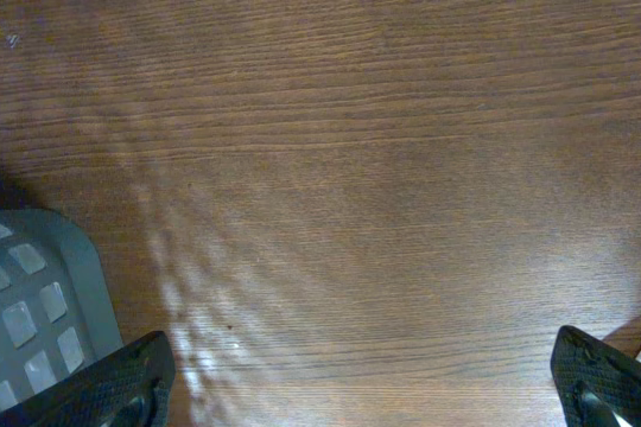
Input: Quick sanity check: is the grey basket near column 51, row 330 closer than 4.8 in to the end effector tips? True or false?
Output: false
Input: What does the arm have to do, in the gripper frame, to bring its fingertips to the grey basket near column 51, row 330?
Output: 7.2 in left, then 3.4 in down, then 3.8 in forward
